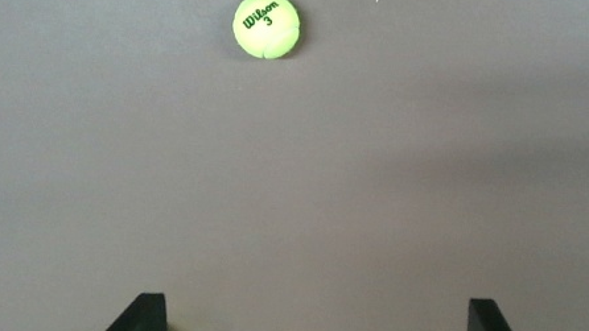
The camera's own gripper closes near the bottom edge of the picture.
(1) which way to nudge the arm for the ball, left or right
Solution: Left
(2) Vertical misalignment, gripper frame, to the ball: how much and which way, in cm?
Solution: Up: 13.9 centimetres
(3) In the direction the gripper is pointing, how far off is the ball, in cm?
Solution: 36.0 centimetres
